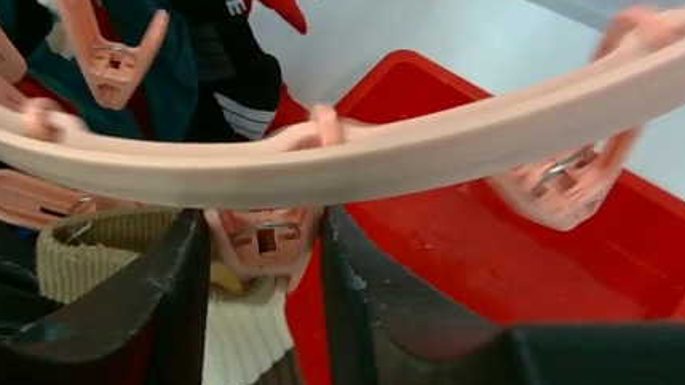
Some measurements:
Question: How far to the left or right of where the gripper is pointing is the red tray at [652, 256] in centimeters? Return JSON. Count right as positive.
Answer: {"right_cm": 29.1}

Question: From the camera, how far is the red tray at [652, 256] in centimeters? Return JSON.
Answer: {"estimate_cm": 46.8}

